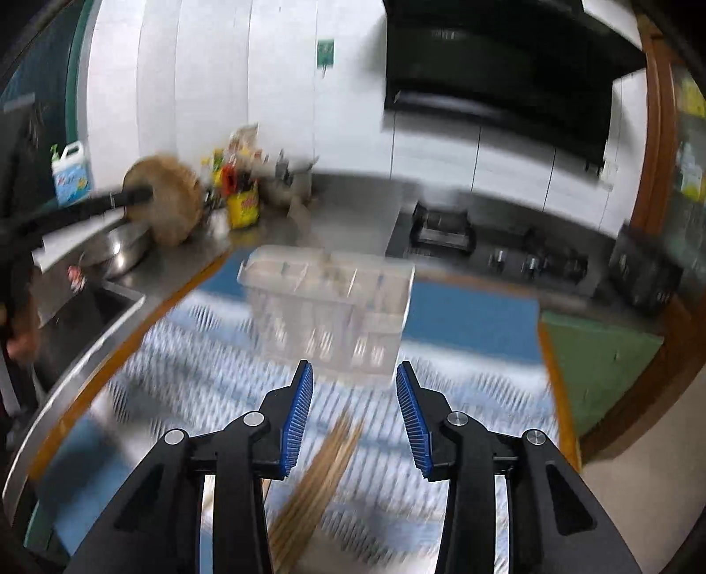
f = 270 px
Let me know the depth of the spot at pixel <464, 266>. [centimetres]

The range from the camera to the spot at pixel <464, 266> is 66.5 cm.

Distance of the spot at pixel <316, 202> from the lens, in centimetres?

Measured from the camera, the spot at pixel <316, 202> is 106.0 cm away.

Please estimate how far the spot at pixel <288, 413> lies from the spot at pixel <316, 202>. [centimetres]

The actual distance between the spot at pixel <288, 413> and the spot at pixel <316, 202> is close to 107.9 cm.

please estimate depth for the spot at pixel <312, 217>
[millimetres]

The estimated depth of the spot at pixel <312, 217> from the camera is 909 mm.

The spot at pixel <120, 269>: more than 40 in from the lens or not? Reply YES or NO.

NO

